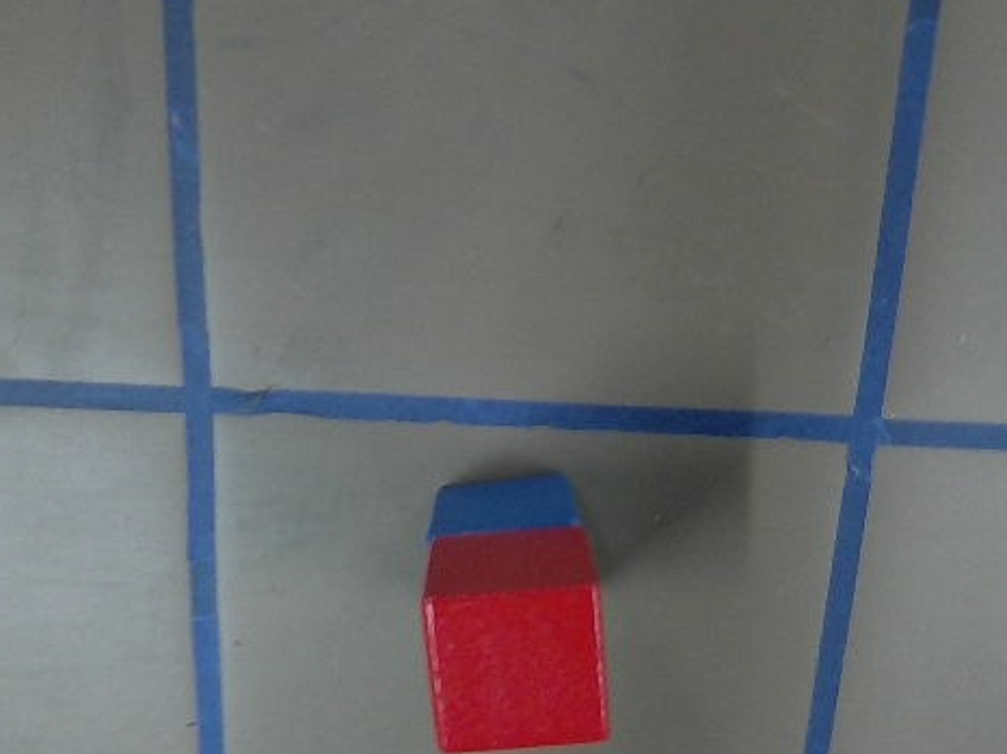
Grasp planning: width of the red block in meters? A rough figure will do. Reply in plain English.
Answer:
The red block measures 0.05 meters across.
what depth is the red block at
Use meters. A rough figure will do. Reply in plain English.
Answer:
From the lens, the red block is about 0.28 meters away.
